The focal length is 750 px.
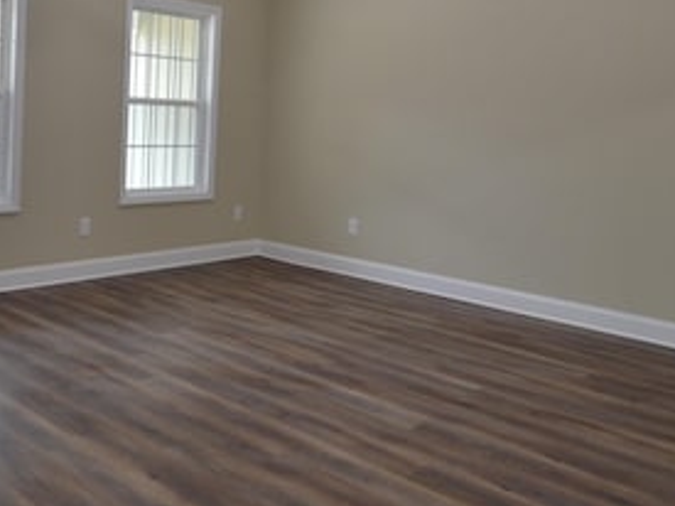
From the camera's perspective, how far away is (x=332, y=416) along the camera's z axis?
3.38m

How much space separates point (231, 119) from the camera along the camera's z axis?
21.1 ft

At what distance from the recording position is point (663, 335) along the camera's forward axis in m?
4.94

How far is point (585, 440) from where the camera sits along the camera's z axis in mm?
3411

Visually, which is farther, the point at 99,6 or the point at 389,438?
the point at 99,6

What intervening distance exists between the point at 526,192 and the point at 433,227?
747 mm

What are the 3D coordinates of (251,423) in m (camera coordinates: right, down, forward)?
(-0.38, 0.70, 3.22)

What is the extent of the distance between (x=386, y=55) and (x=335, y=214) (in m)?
1.38

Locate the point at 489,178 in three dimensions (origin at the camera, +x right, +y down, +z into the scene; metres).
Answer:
(1.03, -0.55, 5.48)

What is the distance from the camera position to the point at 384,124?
19.5 feet

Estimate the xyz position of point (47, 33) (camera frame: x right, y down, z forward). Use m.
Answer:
(-2.04, -1.54, 4.86)

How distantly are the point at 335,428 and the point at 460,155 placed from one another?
9.43 ft

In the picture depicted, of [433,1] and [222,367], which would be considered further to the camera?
[433,1]

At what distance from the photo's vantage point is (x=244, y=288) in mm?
5571

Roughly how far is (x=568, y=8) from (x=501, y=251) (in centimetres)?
169

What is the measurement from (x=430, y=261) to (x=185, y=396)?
2.81 metres

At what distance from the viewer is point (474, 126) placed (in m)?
5.50

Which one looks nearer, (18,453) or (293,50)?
(18,453)

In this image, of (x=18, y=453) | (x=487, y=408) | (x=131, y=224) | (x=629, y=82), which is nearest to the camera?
(x=18, y=453)

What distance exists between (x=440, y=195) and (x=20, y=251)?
10.1ft

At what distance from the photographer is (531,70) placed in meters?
5.22

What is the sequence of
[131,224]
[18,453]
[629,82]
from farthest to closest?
1. [131,224]
2. [629,82]
3. [18,453]

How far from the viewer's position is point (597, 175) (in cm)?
506
